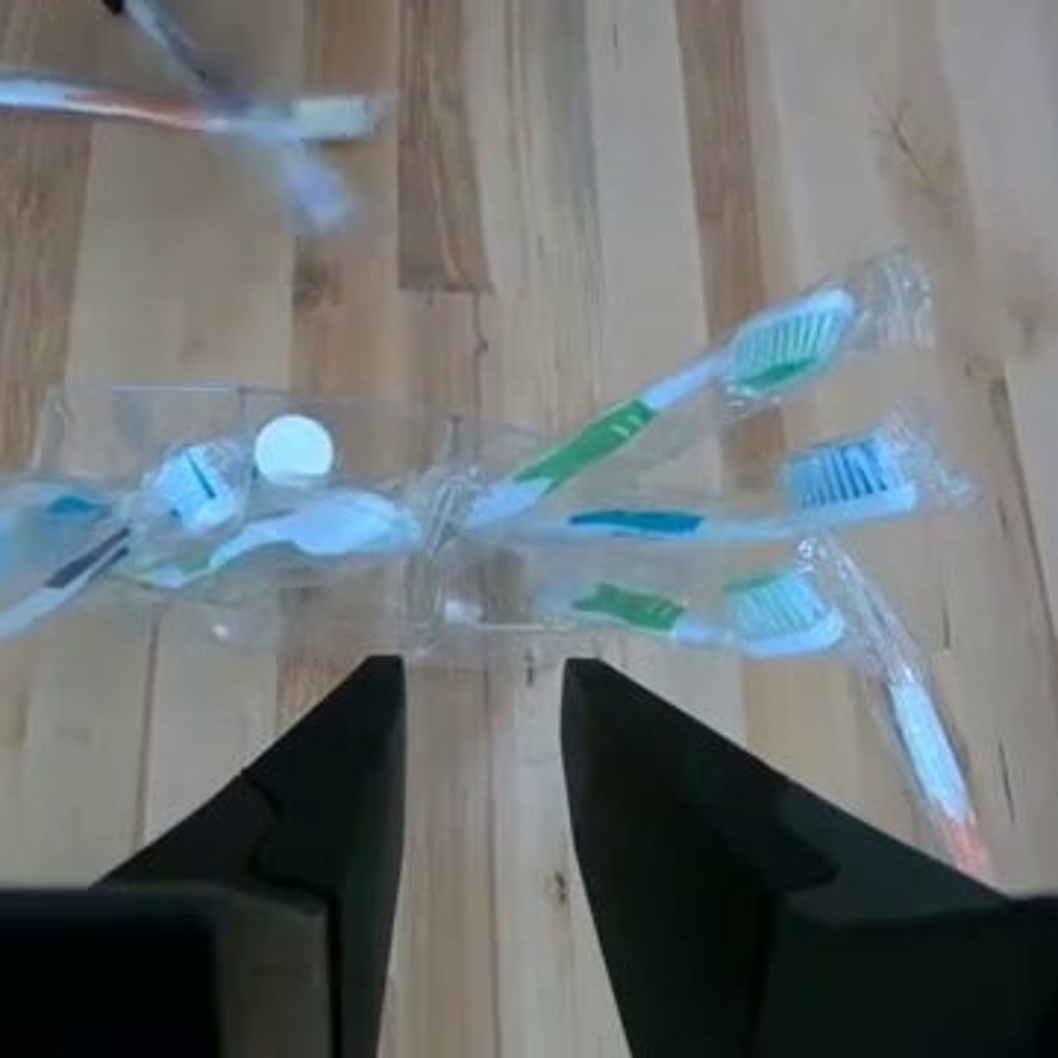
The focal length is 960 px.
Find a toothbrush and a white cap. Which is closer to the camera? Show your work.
Toothbrush: at (783, 618), depth ~ 18.2 cm
White cap: at (292, 454), depth ~ 27.0 cm
Depths: 18.2 < 27.0
Closer to the camera: toothbrush
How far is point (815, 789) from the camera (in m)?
0.350
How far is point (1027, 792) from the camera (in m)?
0.357
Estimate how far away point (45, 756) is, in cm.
33.0
